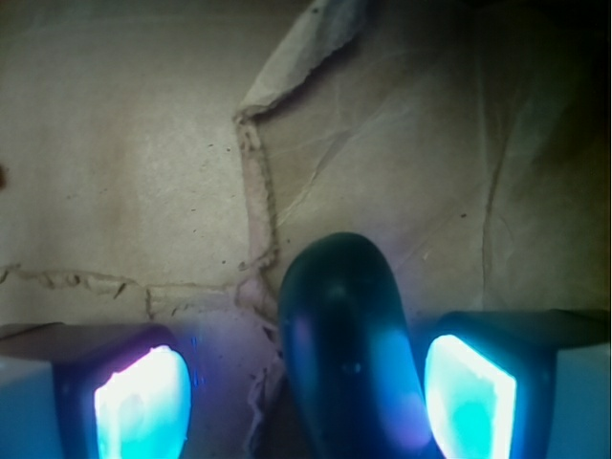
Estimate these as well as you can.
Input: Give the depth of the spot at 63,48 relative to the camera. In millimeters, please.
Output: The spot at 63,48 sits about 70 mm away.
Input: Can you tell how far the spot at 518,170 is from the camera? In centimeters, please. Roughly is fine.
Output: Roughly 7 cm.
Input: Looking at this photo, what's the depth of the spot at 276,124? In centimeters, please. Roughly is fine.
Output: I'd estimate 7 cm.
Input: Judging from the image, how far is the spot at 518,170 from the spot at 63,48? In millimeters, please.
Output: It's about 110 mm.
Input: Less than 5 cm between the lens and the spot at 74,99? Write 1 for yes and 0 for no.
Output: 0
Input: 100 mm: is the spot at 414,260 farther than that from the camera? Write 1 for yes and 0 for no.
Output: 0
